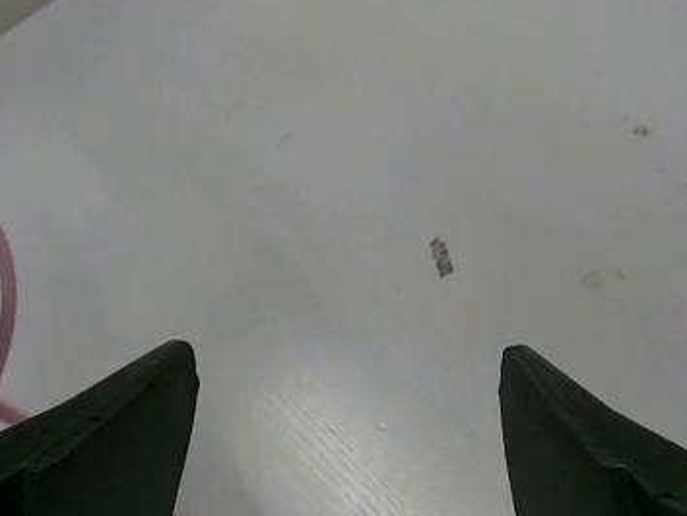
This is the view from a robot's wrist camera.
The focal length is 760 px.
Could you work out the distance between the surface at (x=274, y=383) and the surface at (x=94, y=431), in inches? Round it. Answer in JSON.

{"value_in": 16}

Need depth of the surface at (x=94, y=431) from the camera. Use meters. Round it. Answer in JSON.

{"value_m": 0.10}

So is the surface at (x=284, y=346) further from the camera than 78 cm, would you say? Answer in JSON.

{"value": false}

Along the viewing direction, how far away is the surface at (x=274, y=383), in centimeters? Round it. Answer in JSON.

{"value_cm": 49}

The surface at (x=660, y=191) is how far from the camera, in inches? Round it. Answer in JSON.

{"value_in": 19}

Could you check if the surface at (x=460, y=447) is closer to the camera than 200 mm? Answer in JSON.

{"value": false}

